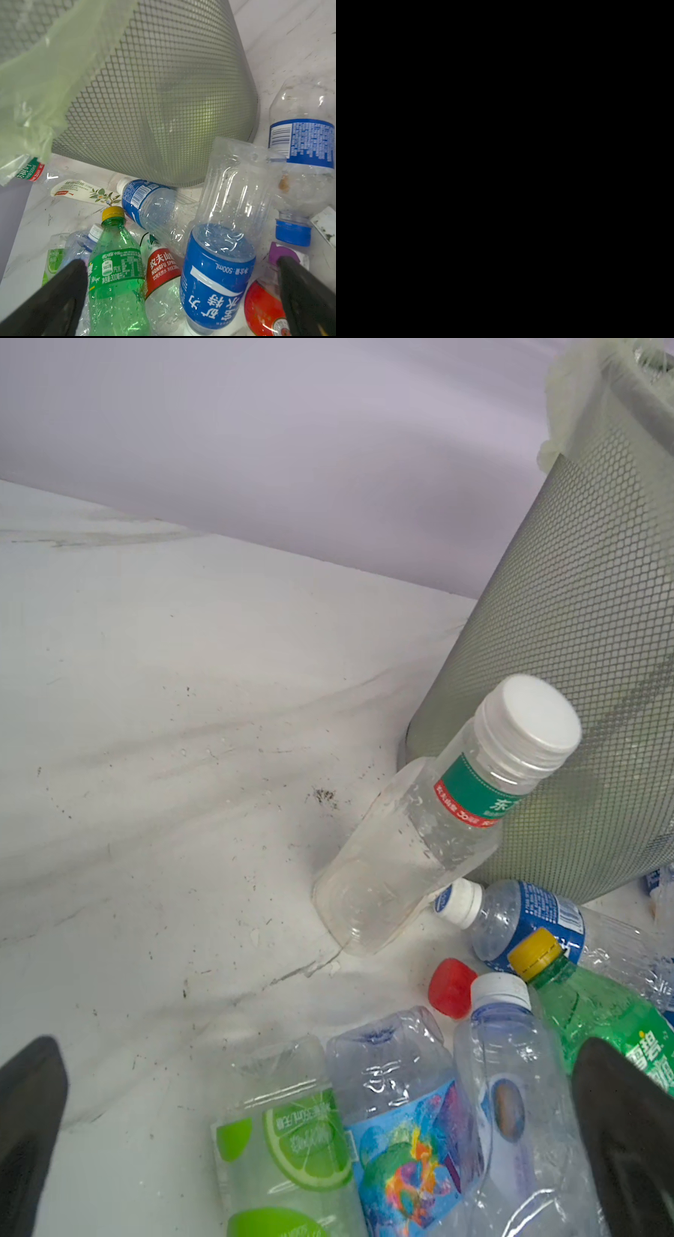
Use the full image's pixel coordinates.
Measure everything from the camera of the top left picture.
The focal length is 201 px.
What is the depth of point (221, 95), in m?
0.194
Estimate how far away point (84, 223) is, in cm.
42.8
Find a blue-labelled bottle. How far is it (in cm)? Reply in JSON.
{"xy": [219, 273], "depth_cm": 17.9}
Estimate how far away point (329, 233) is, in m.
0.169
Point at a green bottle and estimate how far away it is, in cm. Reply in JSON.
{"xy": [117, 267], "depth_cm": 22.5}
